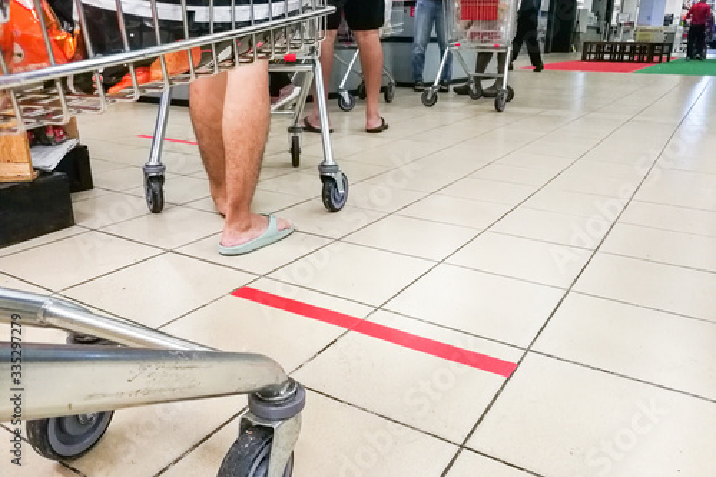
How far do you reckon the point at (375, 320) is from the red floor tape at pixel (381, 333)?
Answer: 0.05 m
What's the depth to the point at (335, 284)?
Answer: 1.99 m
what's the gap in depth from the point at (0, 305) to the point at (375, 320)
Answer: 0.54 m
Could you estimate how far the red floor tape at pixel (381, 333) is from the camera?
Answer: 1.77 m
I'd like the distance from the camera to the point at (557, 334).
Answer: 1.77 m
